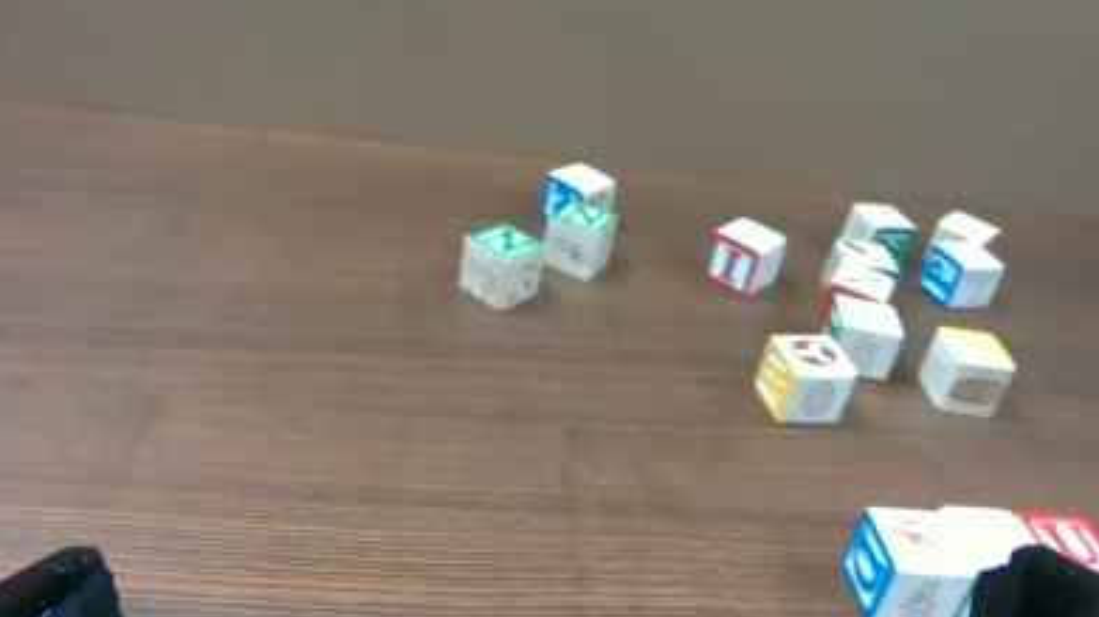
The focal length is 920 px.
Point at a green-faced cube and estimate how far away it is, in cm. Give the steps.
Pixel: (500, 254)
Endpoints: (496, 308), (506, 224)
Apparent size = √((506 - 496)² + (308 - 224)²) = 85 px
Real size ≈ 4.3 cm
Distance from the camera = focal length · real size / apparent size = 920 · 4.3 / 85 = 46.5 cm
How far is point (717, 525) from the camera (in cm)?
35.1
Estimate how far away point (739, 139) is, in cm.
64.0
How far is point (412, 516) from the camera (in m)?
0.331
